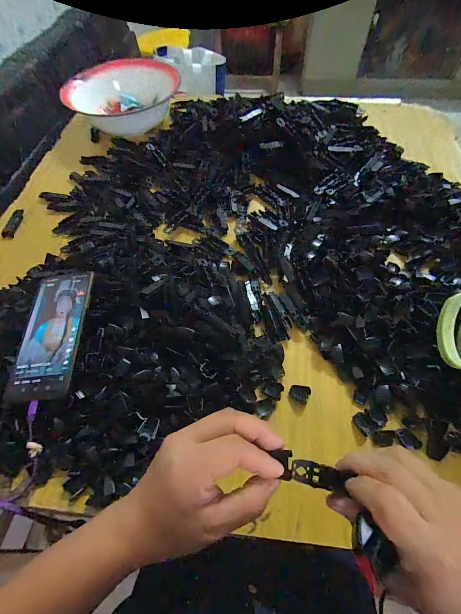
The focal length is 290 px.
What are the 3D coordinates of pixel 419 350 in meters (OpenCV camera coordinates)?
(0.222, 0.051, 0.338)

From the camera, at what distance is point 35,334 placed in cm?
35.0

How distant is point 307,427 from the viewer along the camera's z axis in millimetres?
322

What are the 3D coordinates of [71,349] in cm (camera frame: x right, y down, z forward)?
(-18.5, 5.0, 33.5)

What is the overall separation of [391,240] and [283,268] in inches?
7.42

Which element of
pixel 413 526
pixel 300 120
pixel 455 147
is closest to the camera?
pixel 413 526

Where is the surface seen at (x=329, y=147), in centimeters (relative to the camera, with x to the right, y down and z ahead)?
(18.1, -29.2, 52.6)

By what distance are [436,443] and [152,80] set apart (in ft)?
2.936

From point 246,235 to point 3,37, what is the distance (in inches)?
52.03

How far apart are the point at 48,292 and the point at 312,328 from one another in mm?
348

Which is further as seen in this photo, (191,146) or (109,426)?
(191,146)

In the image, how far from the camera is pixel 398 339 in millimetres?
343

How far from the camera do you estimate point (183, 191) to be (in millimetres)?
515

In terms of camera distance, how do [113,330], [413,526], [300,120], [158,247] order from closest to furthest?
[413,526] < [113,330] < [158,247] < [300,120]

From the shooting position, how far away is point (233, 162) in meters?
0.531

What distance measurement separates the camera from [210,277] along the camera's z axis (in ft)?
1.296

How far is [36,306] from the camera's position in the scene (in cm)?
37.0

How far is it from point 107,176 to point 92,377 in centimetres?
41.1

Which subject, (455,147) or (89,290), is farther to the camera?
(455,147)

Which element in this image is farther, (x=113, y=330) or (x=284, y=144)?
(x=284, y=144)

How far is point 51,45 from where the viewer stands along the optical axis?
1.241 metres

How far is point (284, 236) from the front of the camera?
17.72 inches

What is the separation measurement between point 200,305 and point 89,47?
1.733 m
